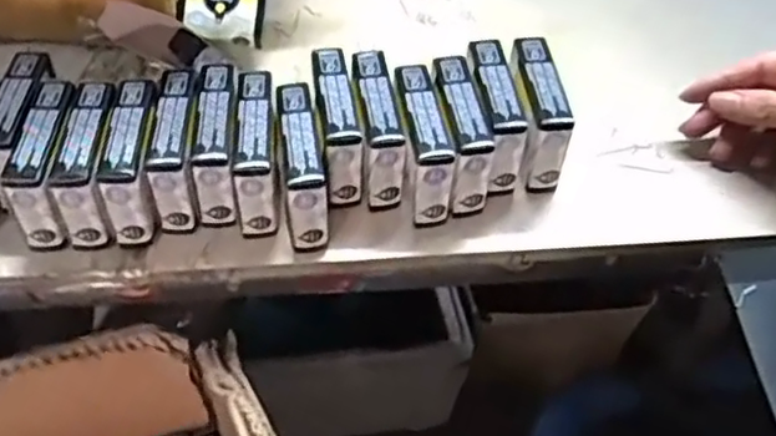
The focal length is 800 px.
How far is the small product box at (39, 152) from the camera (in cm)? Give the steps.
Edge pixels: (47, 79), (36, 250)
True size ~ 9.0 cm
Size in pixels = sqrt((47 - 36)**2 + (250 - 79)**2) = 171 px
Distance from the camera = focal length * true size / size in pixels = 800 * 9.0 / 171 = 42.1 cm
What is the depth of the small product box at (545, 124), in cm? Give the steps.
Edge pixels: (540, 37), (552, 191)
True size ~ 8.7 cm
Size in pixels = sqrt((552 - 540)**2 + (191 - 37)**2) = 154 px
Distance from the camera = focal length * true size / size in pixels = 800 * 8.7 / 154 = 45.2 cm
